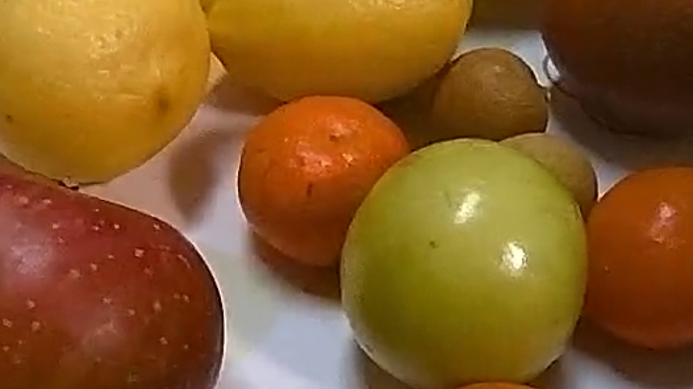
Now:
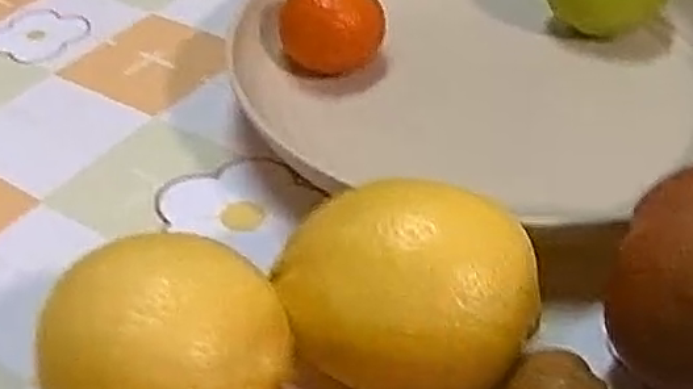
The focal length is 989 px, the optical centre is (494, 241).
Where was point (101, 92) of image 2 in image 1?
out of view
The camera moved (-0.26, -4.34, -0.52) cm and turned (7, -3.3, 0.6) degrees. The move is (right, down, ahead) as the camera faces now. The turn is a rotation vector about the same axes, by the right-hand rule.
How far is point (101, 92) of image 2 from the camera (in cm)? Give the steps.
In image 1: out of view, so can't triangulate
Estimated depth ≈ 34.2 cm
